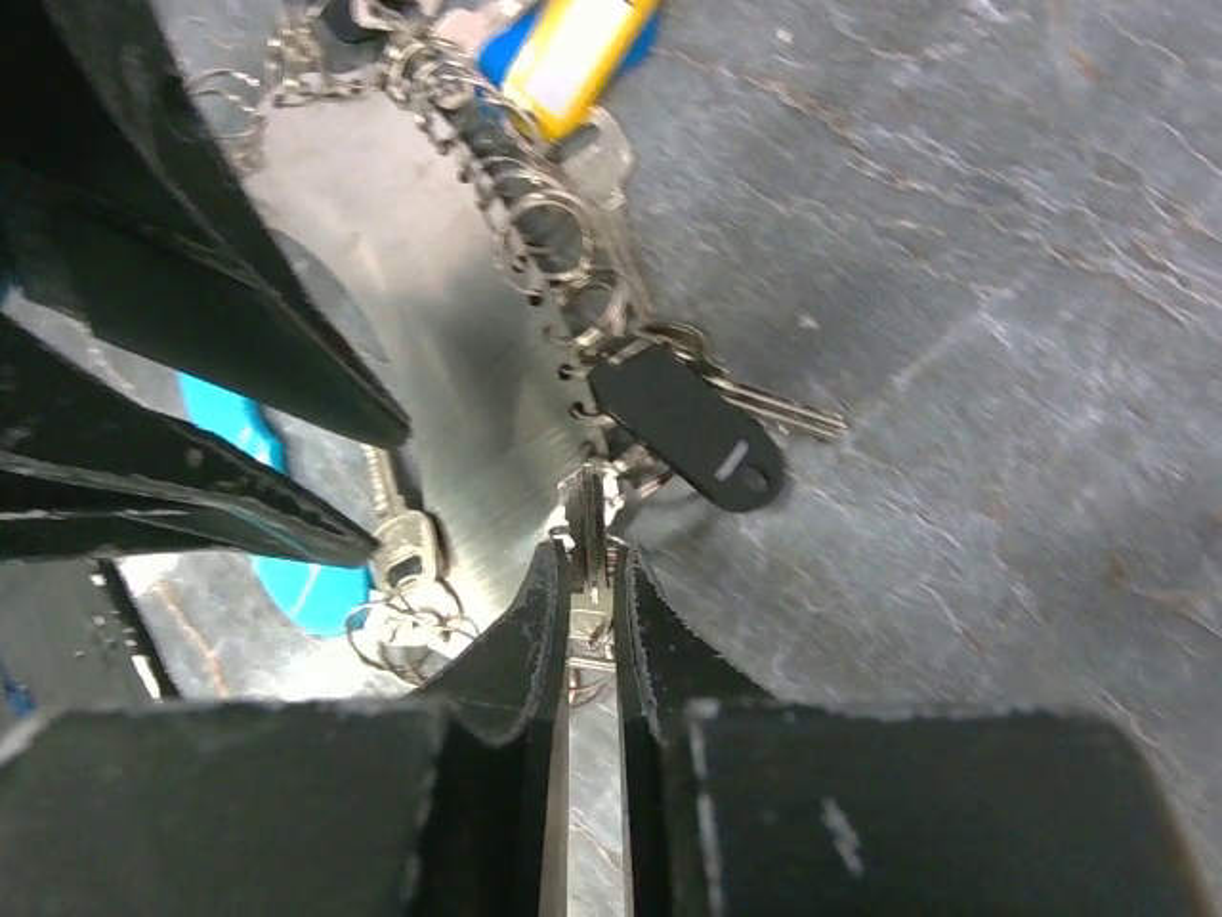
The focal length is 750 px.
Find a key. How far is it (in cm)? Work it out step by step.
Location: (684, 339)
Edge pixels: (643, 324), (837, 439)
Apparent span = √((837 − 643)² + (439 − 324)²) = 226 px
Actual span ≈ 5.0 cm
Depth = focal length × actual span ÷ apparent span = 750 × 5.0 ÷ 226 = 16.6 cm
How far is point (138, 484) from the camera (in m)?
0.107
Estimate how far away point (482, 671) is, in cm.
8.8
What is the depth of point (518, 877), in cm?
7.9
